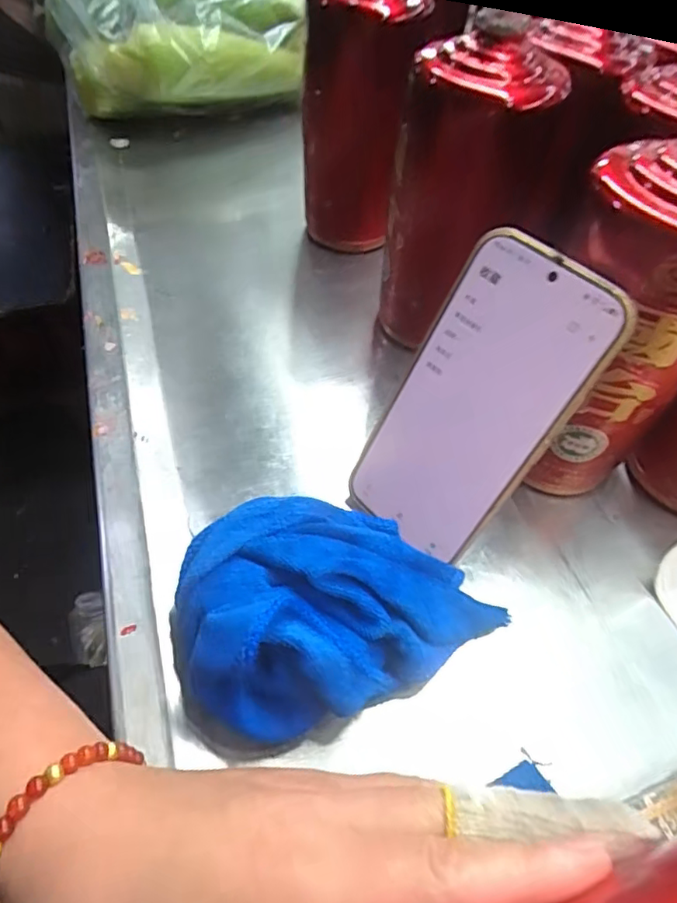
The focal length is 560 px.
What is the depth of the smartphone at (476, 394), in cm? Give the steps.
Edge pixels: (571, 260), (408, 544)
True size across the view ≈ 15.2 cm
Size in pixels = √((571 - 408)² + (544 - 260)²) = 327 px
Distance from the camera = focal length × true size / size in pixels = 560 × 15.2 / 327 = 26.0 cm
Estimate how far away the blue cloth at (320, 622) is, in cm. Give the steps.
Edge pixels: (170, 620), (510, 620)
True size across the view ≈ 15.6 cm
Size in pixels = 510 - 170 = 340 px
Distance from the camera = focal length × true size / size in pixels = 560 × 15.6 / 340 = 25.7 cm
